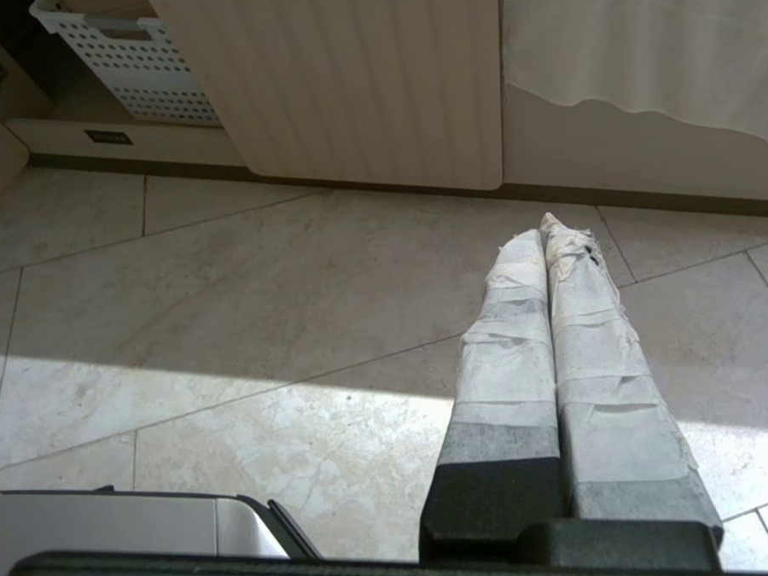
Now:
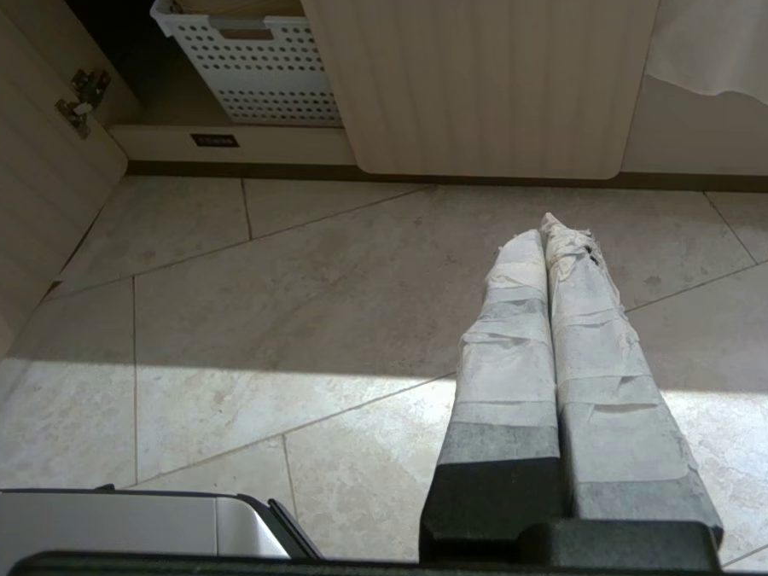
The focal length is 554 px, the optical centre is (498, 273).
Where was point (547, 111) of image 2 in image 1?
[415, 120]
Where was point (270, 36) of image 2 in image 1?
[149, 37]
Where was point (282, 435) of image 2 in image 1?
[135, 431]
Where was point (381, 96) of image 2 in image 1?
[251, 100]
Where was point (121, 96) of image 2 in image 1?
[26, 89]
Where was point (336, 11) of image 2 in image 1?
[187, 16]
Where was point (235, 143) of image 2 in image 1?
[128, 141]
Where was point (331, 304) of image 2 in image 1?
[207, 303]
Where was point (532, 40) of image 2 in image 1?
[382, 50]
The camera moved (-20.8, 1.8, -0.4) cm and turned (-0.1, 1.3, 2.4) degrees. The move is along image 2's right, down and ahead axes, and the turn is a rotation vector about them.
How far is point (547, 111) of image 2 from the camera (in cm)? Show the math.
Same point in image 1: (415, 120)
Lens distortion: small
Corrected for the turn = (415, 120) rotated by (0.1, -1.3, -2.4) degrees = (396, 122)
Shift in x = 396 - 547 = -151 px
Pixels from centre = 396 - 498 = -102 px
Depth = (focal length · move right - pixels from centre · move ahead) / shift = (554 · (-20.8) - (-102) · (-0.4)) / (-151) = (-11523.2 - 40.8) / (-151) = -11564 / (-151) = 76.6 cm
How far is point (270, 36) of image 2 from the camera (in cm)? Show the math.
Same point in image 1: (149, 37)
Lens distortion: small
Corrected for the turn = (149, 37) rotated by (0.1, -1.3, -2.4) degrees = (121, 48)
Shift in x = 121 - 270 = -149 px
Pixels from centre = 121 - 498 = -377 px
Depth = (focal length · move right - pixels from centre · move ahead) / shift = (554 · (-20.8) - (-377) · (-0.4)) / (-149) = (-11523.2 - 150.8) / (-149) = -11674 / (-149) = 78.3 cm
